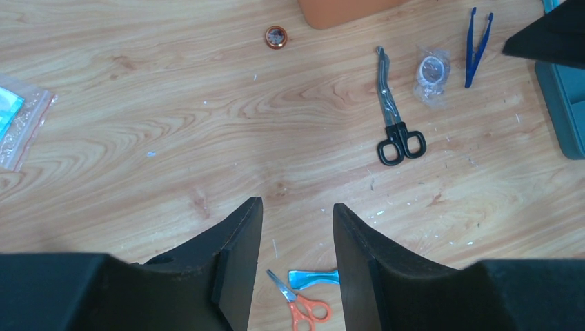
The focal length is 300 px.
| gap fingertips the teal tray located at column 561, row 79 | 42 cm |
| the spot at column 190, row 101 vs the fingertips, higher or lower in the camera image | higher |
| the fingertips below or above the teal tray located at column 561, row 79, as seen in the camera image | below |
